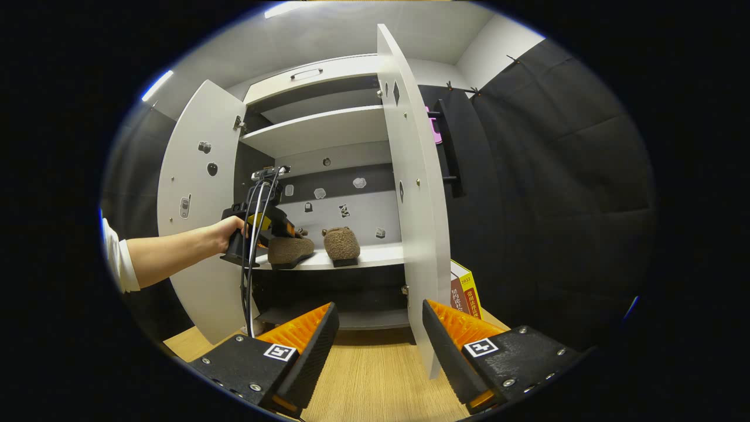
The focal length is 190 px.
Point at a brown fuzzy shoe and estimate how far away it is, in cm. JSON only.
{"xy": [340, 241], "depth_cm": 39.0}
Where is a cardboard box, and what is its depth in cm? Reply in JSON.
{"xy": [464, 296], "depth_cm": 41.0}
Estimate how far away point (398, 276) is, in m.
0.70
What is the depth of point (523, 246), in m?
0.66
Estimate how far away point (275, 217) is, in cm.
38.0
